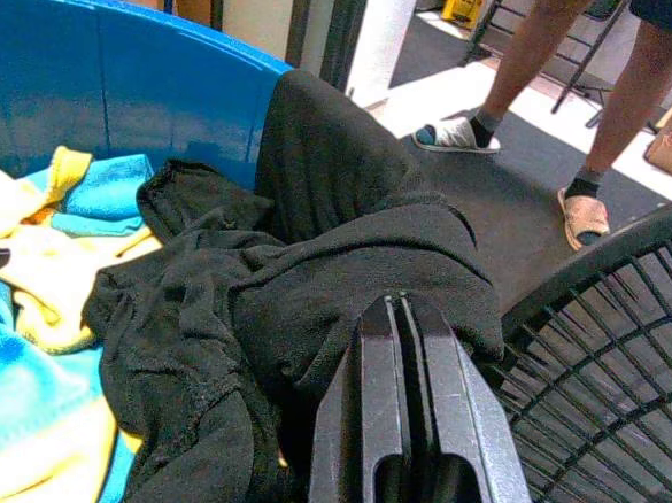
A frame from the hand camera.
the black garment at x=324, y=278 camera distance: 14 cm
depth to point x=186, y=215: 25 cm
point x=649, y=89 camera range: 98 cm
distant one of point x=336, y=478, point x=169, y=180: point x=169, y=180
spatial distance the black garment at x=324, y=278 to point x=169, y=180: 17 cm
